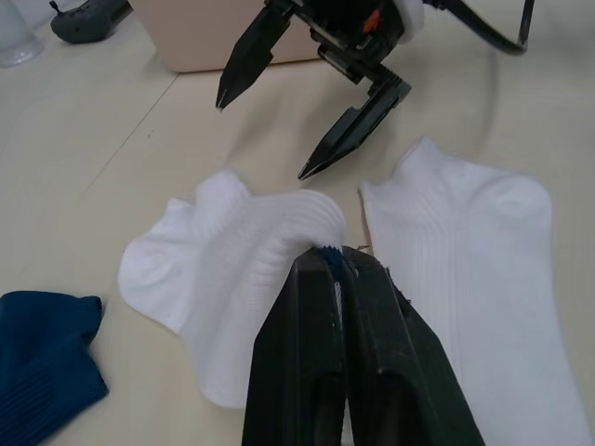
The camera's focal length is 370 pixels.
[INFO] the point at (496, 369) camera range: 147 millimetres
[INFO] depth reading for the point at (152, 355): 183 millimetres
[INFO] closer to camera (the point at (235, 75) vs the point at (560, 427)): the point at (560, 427)
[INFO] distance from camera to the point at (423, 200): 210 millimetres
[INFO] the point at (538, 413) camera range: 135 millimetres
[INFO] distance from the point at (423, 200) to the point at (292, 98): 158 millimetres
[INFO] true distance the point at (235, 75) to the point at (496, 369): 204 millimetres
